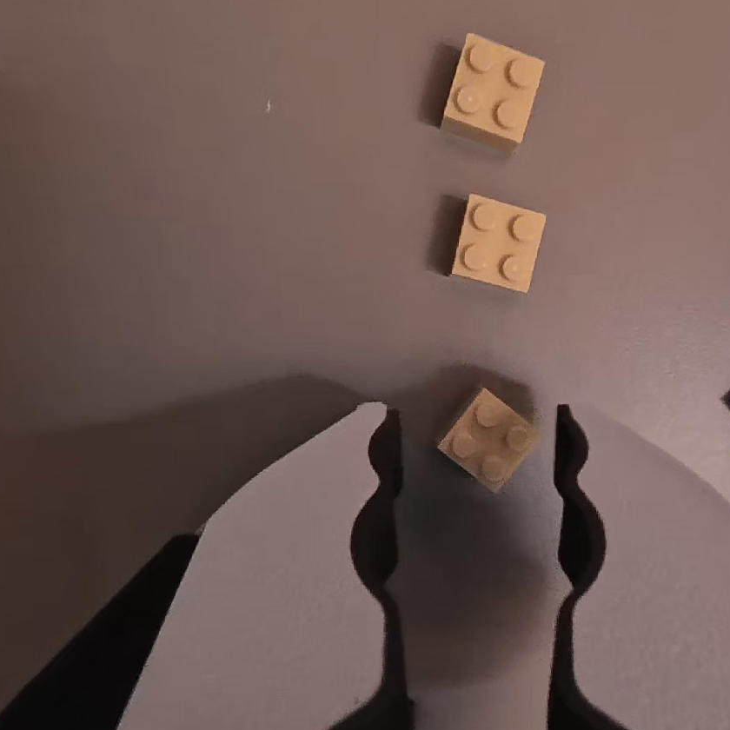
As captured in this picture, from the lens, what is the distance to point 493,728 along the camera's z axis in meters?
0.156

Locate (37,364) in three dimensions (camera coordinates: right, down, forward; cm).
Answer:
(-6.4, 0.2, 15.9)

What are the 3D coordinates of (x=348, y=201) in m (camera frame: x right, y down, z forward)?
(-0.001, -0.032, 0.155)

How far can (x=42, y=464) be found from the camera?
15.9 centimetres

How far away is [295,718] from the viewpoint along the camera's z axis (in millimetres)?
68

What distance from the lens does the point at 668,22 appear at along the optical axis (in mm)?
150

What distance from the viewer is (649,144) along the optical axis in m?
0.151

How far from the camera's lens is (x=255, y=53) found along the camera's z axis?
6.09 inches

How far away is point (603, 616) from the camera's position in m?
0.074

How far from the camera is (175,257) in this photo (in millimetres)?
157

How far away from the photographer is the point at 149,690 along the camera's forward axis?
73 mm
